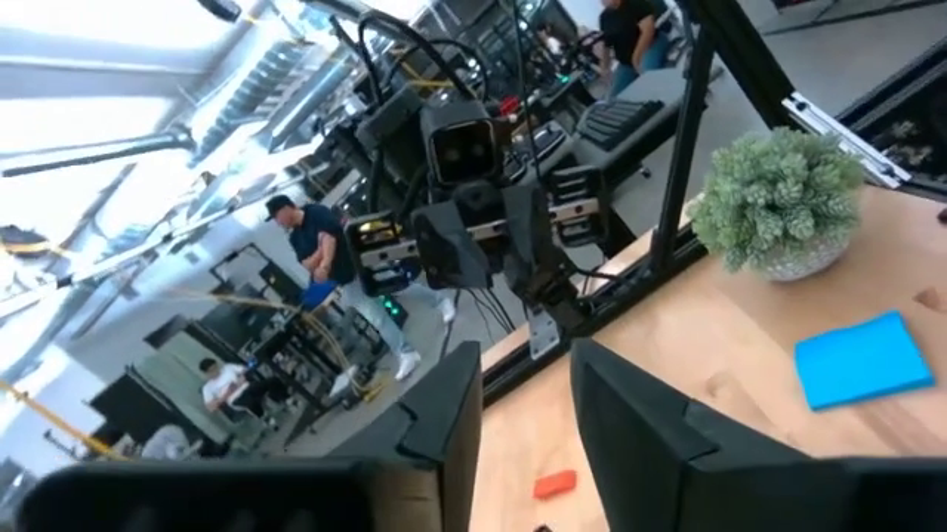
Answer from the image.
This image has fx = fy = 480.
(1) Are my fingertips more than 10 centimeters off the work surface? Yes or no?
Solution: yes
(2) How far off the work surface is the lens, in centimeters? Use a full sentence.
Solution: The lens's height over the work surface is 33.4 centimeters.
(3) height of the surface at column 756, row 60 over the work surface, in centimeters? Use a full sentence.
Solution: Measured up from the work surface, the surface at column 756, row 60 is at 16.0 centimeters.
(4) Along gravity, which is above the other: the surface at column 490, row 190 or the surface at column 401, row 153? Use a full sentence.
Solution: Of the surface at column 490, row 190 and the surface at column 401, row 153, the surface at column 401, row 153 is higher.
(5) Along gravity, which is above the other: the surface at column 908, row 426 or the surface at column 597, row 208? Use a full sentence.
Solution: The one that's higher is the surface at column 597, row 208.
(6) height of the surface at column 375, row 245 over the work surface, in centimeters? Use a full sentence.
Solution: The surface at column 375, row 245 is 31.0 centimeters above the work surface.
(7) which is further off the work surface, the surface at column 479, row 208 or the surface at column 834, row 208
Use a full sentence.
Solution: The one that's higher is the surface at column 479, row 208.
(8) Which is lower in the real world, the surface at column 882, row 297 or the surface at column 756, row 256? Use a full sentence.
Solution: Of the surface at column 882, row 297 and the surface at column 756, row 256, the surface at column 882, row 297 is lower.
